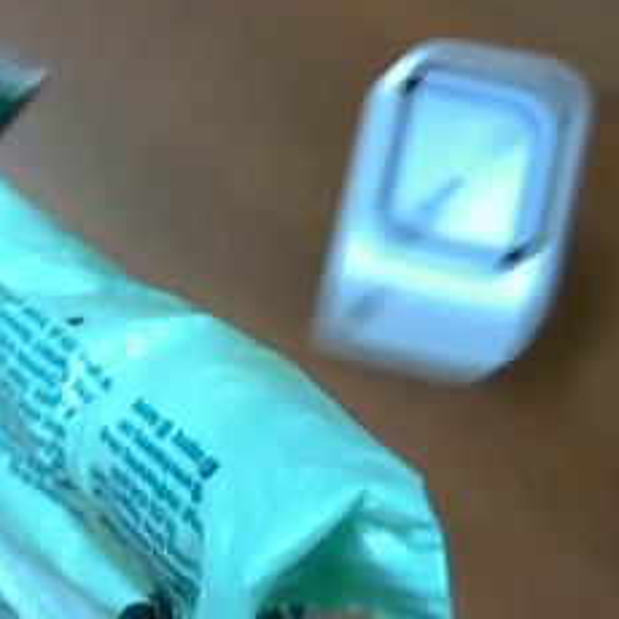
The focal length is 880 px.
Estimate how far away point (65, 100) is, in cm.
48.9
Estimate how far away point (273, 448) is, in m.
0.091
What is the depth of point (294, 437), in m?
0.093
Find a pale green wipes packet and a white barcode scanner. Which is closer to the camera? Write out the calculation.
Pale green wipes packet: at (162, 466), depth ≈ 9.4 cm
White barcode scanner: at (477, 111), depth ≈ 38.4 cm
Depths: 9.4 < 38.4
Answer: pale green wipes packet
